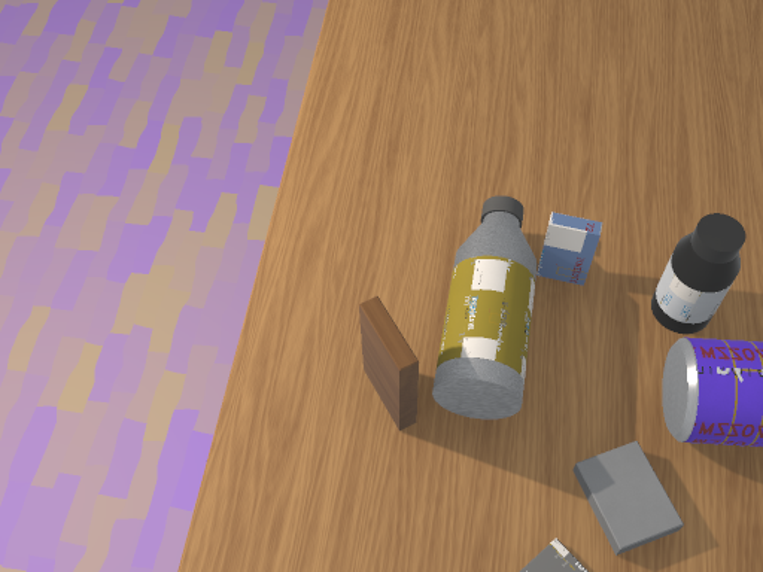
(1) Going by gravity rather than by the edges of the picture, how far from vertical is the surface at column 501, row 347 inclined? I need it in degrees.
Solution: ~68°
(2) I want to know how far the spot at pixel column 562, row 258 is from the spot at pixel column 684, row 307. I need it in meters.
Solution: ~0.088 metres
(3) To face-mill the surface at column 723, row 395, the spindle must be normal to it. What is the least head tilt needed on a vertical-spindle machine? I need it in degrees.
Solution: ~30°
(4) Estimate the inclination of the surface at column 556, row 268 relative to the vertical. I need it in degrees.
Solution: ~0°
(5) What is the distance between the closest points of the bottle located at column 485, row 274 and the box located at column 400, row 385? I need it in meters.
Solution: ~0.013 metres
